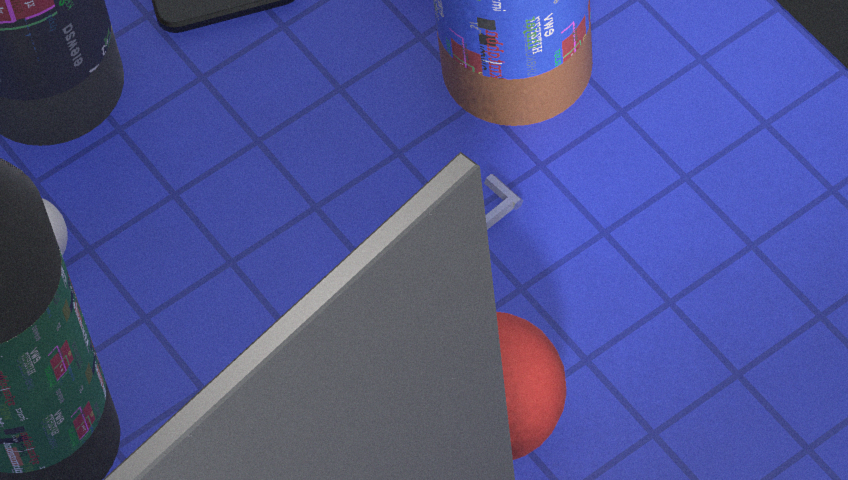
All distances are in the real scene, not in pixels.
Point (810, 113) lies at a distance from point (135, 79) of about 0.34 metres.
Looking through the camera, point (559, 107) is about 1.43 metres away.
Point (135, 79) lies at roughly 1.46 metres from the camera.
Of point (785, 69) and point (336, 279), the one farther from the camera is point (785, 69).
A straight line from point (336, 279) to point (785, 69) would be 0.63 metres long.
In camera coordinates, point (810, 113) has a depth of 1.42 metres.
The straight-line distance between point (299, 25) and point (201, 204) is 0.12 metres.
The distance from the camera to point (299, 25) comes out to 1.47 metres.
